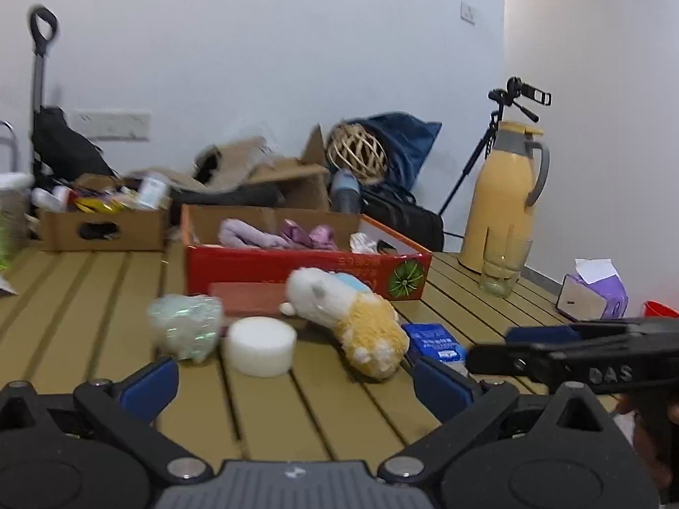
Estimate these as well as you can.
Suppose a caption reads 'the yellow jug seen at (508, 202) appears on the right side of the white foam puck seen at (257, 345)'. Is the caption in error?
1) yes
2) no
2)
Which would a lidar pulse from the camera bounce back from later: the yellow jug seen at (508, 202) or the blue packet seen at (434, 345)?
1) the blue packet
2) the yellow jug
2)
Which way, right or left, should the view swing so the shot moves off the white foam puck seen at (257, 345) and onto the yellow jug seen at (508, 202)?
1) left
2) right
2)
